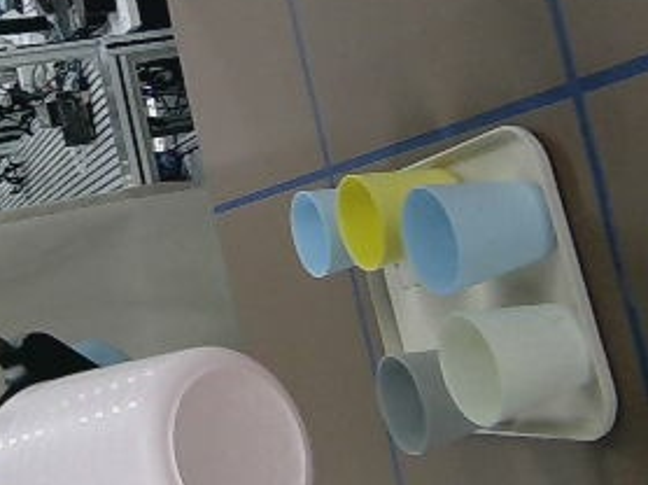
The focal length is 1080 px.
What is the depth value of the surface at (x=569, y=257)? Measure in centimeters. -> Approximately 80.3 cm.
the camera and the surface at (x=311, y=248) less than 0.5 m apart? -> No
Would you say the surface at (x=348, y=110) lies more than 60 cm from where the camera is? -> Yes
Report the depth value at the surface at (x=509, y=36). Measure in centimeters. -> Maybe 83.0 cm.
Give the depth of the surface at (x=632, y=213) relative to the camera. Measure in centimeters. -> Its depth is about 74.0 cm.
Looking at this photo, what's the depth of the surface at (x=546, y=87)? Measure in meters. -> It's 0.799 m away.
